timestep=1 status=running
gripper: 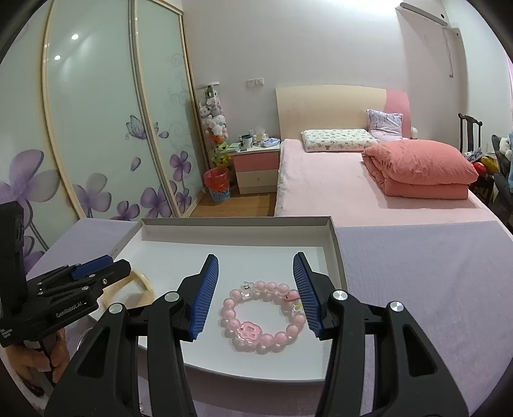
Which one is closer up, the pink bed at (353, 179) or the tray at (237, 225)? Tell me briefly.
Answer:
the tray
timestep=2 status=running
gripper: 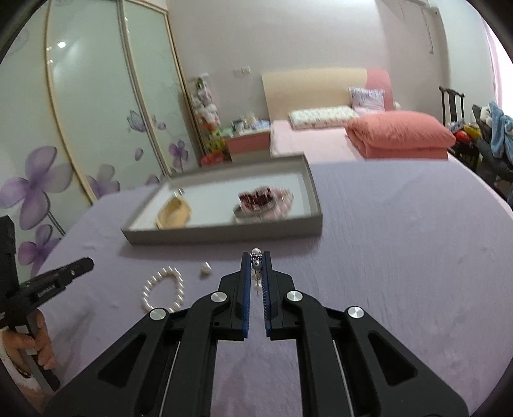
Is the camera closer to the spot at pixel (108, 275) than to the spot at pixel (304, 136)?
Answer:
Yes
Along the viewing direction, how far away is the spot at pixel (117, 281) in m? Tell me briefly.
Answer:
0.24m, roughly.
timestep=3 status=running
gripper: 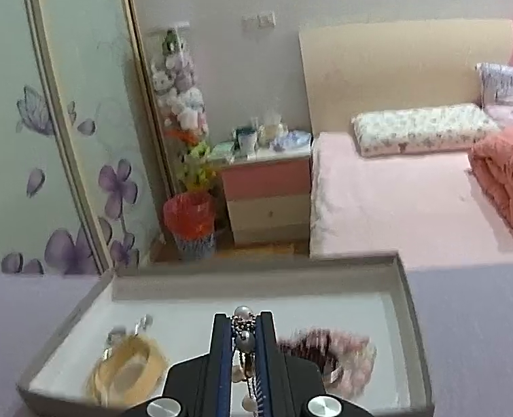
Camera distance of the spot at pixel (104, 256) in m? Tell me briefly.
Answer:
1.71m or so.
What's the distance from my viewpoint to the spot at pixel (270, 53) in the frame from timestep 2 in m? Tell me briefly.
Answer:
About 1.63m from the camera.
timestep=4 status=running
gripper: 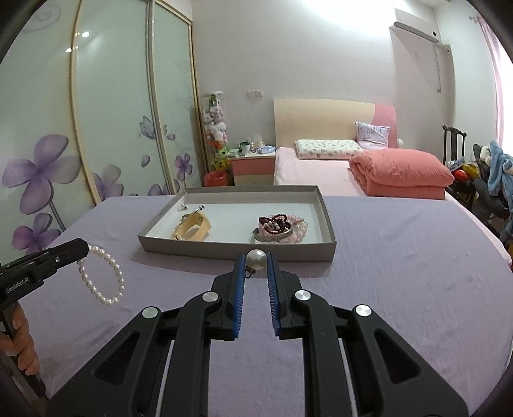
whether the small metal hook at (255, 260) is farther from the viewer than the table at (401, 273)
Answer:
No
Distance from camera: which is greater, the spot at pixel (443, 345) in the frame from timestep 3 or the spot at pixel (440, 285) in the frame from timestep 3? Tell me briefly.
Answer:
The spot at pixel (440, 285) in the frame from timestep 3 is the farther one.
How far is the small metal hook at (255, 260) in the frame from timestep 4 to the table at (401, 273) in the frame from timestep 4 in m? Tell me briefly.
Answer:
About 0.24m, straight-line.
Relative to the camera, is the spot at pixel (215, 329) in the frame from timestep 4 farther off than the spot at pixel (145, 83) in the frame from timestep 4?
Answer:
No
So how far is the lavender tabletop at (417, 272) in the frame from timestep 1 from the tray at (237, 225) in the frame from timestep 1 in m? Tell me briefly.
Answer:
They're about 0.27m apart.
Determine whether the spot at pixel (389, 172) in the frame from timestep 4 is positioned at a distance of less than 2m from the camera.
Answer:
Yes
